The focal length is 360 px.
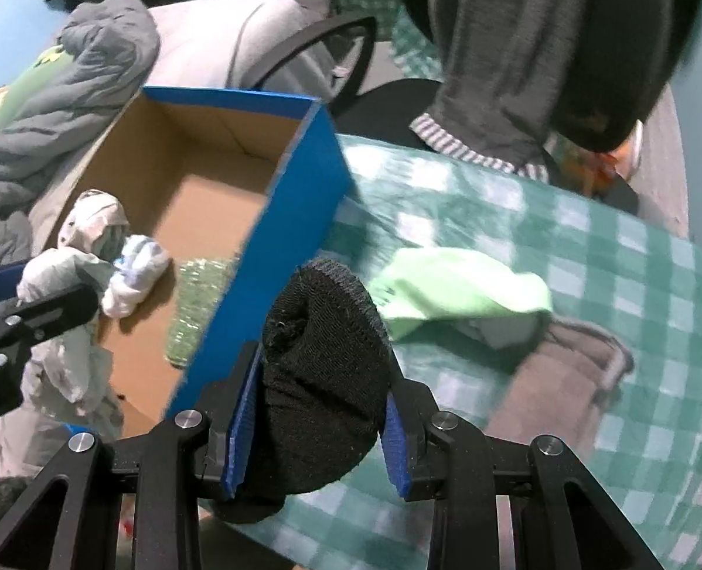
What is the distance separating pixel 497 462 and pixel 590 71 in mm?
517

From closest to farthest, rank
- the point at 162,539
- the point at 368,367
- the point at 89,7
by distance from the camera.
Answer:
1. the point at 162,539
2. the point at 368,367
3. the point at 89,7

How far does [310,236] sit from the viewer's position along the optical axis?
29.3 centimetres

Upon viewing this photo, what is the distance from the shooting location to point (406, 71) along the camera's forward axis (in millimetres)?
1242

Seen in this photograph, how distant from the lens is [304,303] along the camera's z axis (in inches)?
3.80

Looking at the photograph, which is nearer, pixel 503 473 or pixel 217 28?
pixel 503 473

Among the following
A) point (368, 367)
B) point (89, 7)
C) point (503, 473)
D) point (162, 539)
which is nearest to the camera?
point (162, 539)

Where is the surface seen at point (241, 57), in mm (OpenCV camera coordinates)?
(-300, -646, 843)

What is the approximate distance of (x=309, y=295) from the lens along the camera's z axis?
0.311ft

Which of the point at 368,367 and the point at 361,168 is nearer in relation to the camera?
the point at 368,367

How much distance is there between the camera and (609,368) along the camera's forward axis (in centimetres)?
18.2

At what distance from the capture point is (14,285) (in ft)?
0.42

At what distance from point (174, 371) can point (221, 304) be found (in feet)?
0.53

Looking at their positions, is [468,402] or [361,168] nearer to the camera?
[468,402]

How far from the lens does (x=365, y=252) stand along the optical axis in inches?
12.20

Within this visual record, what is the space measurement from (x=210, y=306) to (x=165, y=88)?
0.711 ft

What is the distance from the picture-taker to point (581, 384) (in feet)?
0.66

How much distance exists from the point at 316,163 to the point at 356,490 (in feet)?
0.84

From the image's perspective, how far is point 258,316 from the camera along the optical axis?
25.3 cm

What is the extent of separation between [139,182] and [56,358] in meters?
0.28

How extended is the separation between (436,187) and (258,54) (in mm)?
883

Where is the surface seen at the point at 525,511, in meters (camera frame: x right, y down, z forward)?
(0.039, 0.050, 0.061)

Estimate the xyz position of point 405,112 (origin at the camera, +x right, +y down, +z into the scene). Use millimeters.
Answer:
(106, -316, 609)
